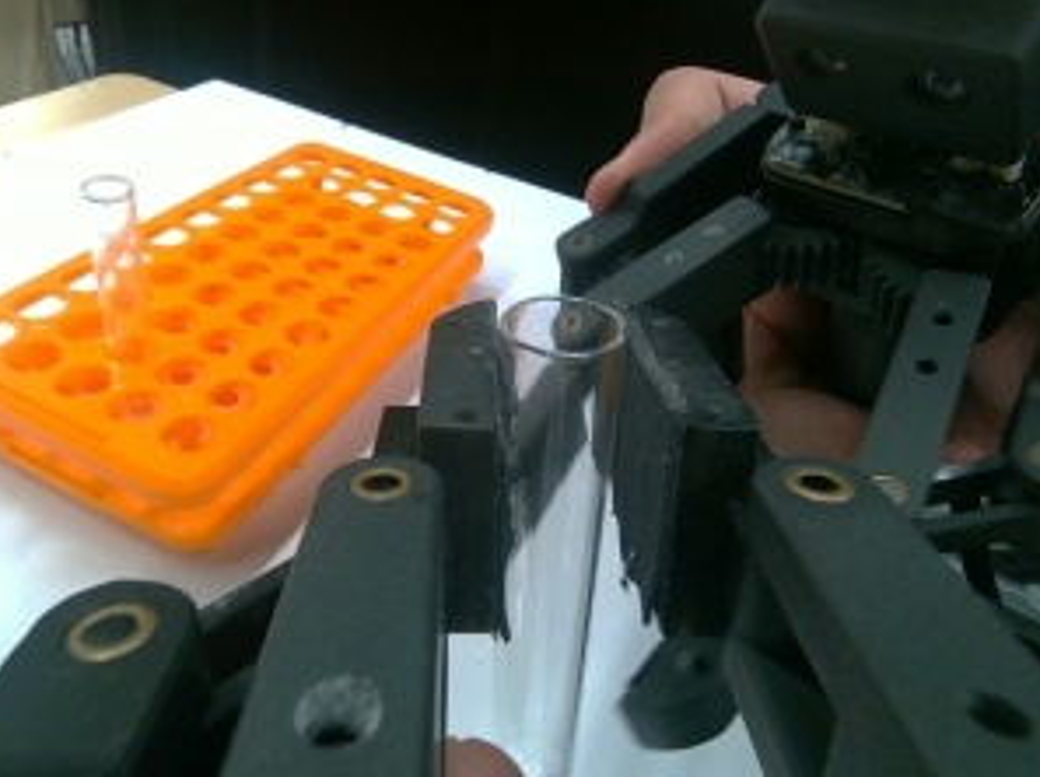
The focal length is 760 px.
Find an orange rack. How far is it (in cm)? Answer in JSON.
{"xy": [313, 260], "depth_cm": 33.7}
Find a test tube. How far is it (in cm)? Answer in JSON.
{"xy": [117, 250], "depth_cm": 23.7}
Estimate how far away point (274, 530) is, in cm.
27.8
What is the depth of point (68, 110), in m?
0.574
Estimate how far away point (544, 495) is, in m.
0.093
